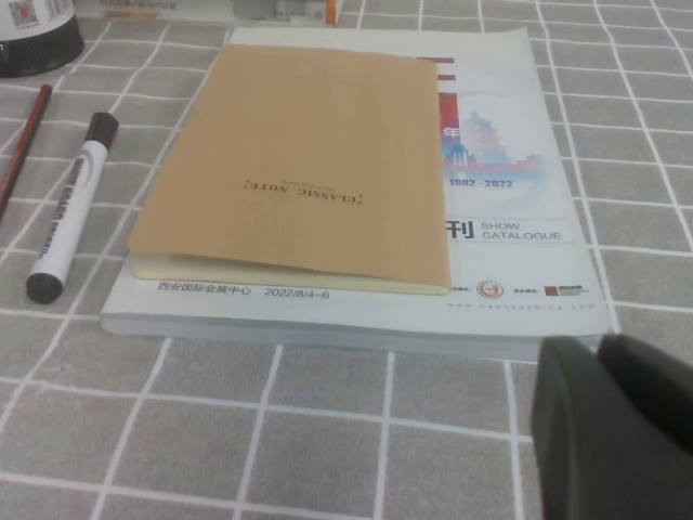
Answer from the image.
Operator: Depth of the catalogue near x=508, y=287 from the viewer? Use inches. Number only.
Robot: 11.3
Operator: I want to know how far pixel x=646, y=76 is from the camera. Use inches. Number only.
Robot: 17.5
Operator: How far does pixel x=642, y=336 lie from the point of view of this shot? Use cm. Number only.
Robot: 27.6
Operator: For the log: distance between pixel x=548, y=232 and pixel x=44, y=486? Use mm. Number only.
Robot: 238
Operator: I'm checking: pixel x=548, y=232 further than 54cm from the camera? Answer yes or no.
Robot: No
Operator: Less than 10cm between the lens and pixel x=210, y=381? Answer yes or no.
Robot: No
